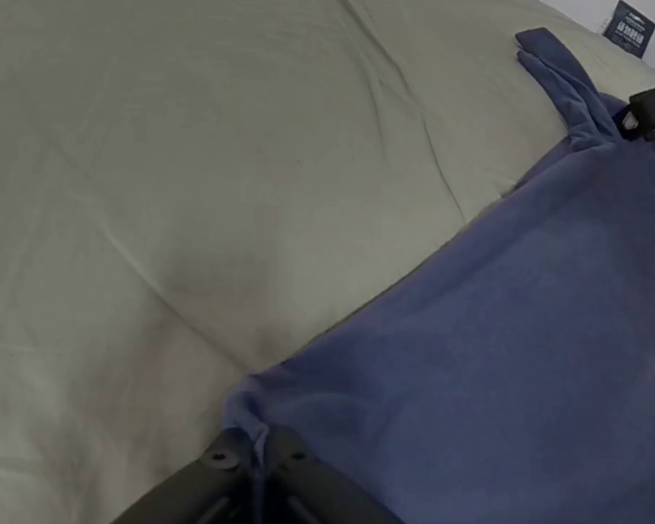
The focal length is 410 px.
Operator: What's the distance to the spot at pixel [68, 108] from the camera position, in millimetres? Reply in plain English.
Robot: From where the picture was taken, the spot at pixel [68, 108] is about 195 millimetres away.
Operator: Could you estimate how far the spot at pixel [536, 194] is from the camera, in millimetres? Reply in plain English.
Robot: The distance from the camera to the spot at pixel [536, 194] is 244 millimetres.
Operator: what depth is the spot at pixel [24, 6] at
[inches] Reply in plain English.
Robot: The depth of the spot at pixel [24, 6] is 10.2 inches.
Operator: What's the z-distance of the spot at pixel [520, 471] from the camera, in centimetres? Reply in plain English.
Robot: In camera coordinates, the spot at pixel [520, 471] has a depth of 15.4 centimetres.
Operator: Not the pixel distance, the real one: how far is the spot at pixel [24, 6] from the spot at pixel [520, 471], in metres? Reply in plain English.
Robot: The Euclidean distance from the spot at pixel [24, 6] to the spot at pixel [520, 471] measures 0.503 metres.
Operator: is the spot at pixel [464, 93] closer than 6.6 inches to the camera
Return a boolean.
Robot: false
